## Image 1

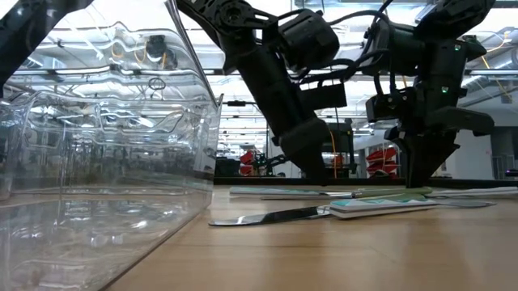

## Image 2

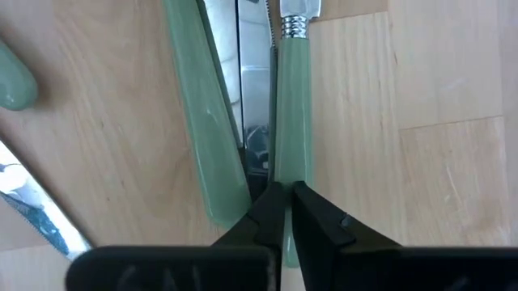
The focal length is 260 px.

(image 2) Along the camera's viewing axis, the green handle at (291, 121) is 92 millimetres out.
